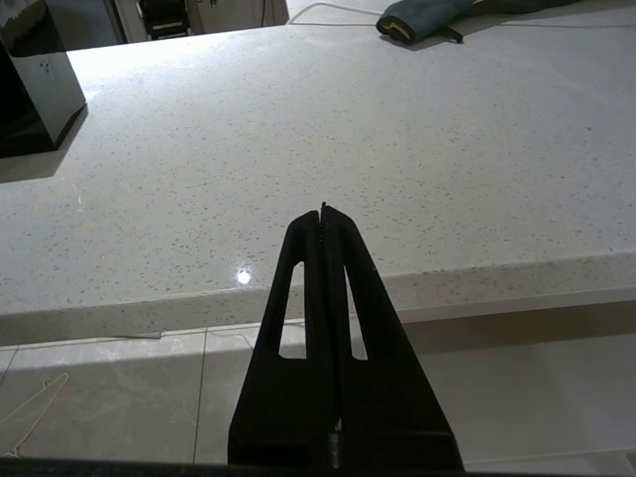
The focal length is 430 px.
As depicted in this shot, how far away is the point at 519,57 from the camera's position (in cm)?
54.9

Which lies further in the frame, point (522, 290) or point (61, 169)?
point (61, 169)

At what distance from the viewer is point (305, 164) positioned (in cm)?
39.8

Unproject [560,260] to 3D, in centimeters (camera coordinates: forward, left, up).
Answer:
(30.2, -16.5, -1.5)

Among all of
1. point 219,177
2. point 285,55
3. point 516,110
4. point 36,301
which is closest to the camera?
point 36,301

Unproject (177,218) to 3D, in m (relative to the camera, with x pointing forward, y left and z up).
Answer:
(0.349, 0.118, 0.017)

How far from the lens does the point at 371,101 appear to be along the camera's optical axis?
486mm

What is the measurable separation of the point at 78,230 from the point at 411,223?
0.274 m

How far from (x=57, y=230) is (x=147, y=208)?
0.077 meters

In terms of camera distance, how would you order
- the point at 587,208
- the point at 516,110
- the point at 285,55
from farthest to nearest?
the point at 285,55 > the point at 516,110 > the point at 587,208

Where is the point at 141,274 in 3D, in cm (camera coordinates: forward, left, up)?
(30.2, 12.9, -2.6)

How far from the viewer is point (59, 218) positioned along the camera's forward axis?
0.359 meters

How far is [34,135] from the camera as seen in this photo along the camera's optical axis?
435mm

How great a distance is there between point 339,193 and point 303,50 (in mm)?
347

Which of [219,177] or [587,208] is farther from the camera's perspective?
[219,177]

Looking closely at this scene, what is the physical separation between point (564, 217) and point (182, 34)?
55.96 inches

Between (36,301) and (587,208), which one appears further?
(587,208)

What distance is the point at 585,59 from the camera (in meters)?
0.529

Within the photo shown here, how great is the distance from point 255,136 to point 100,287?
0.741 feet

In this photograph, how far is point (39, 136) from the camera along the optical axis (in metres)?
0.436

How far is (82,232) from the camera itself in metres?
0.343

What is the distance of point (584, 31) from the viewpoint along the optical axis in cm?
59.7

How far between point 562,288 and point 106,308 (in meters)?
0.320
